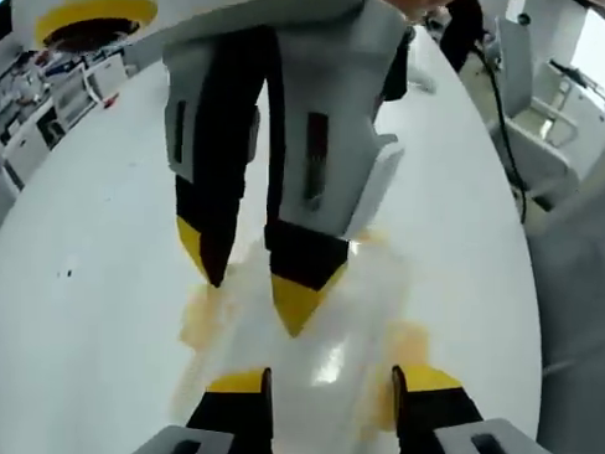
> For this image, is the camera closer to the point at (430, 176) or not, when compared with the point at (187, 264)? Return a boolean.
False
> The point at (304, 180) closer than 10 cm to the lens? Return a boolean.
True
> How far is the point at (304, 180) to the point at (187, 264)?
~22.9 cm
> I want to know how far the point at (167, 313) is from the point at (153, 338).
It comes to 3.1 cm.
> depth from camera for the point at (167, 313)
It's about 22.7 cm away.
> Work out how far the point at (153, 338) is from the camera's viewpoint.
I'd say 21.2 cm.
